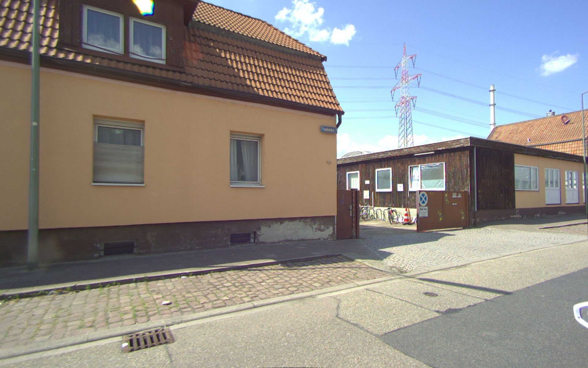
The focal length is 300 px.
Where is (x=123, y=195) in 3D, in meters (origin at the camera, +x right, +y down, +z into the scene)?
(-3.91, 0.20, 6.83)

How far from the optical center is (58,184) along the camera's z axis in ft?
20.5

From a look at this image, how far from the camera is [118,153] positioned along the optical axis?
705 centimetres

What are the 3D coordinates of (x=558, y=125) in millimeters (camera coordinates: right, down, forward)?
(28705, -6378, 32997)

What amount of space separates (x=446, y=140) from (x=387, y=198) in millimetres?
4939

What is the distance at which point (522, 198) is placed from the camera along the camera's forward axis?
57.1 feet

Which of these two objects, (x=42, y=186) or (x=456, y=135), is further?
(x=456, y=135)

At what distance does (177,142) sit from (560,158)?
24567 mm

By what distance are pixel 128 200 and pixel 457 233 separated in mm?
10794

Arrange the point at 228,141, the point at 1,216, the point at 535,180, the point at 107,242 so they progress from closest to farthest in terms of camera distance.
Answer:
1. the point at 1,216
2. the point at 107,242
3. the point at 228,141
4. the point at 535,180

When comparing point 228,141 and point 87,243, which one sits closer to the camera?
point 87,243

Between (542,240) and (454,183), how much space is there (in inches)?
208

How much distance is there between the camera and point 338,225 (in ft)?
34.3

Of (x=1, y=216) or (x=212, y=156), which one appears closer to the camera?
(x=1, y=216)

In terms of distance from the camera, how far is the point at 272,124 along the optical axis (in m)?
8.78

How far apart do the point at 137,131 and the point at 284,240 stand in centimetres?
478

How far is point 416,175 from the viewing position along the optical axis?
55.3 feet

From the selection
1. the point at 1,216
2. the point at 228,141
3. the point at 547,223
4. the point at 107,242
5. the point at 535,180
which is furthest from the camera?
the point at 535,180

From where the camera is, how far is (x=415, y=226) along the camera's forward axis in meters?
12.7

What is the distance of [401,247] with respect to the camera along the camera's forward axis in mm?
8563

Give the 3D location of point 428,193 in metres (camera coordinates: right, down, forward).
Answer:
(5.77, 0.33, 13.15)

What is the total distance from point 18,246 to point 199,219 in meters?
3.51

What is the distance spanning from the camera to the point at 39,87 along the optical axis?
20.0 ft
